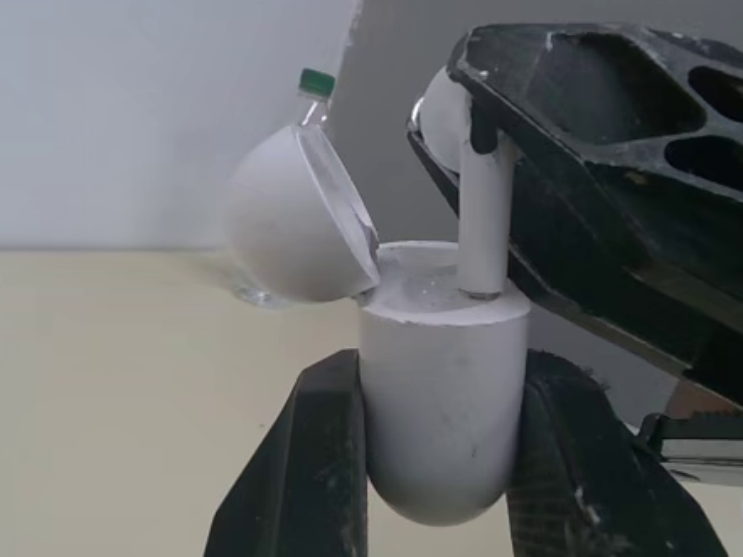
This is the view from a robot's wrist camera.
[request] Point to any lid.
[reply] [290, 219]
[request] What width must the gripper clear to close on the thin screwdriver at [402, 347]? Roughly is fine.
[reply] not visible
